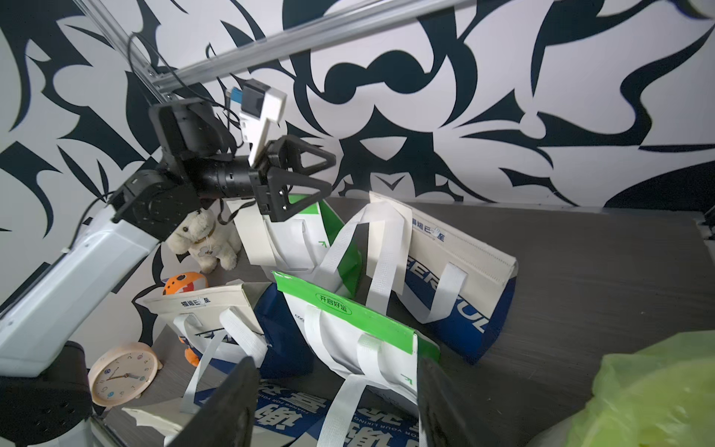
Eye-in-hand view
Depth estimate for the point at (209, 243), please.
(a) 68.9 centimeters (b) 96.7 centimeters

(a) 68.9 centimeters

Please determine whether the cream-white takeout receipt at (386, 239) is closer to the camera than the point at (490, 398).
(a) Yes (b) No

(a) Yes

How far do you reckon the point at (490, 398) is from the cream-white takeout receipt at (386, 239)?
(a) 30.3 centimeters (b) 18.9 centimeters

(a) 30.3 centimeters

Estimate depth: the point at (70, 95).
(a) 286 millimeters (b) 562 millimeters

(b) 562 millimeters

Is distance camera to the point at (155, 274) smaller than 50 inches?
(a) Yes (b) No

(a) Yes

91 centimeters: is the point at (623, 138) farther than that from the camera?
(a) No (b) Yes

(a) No

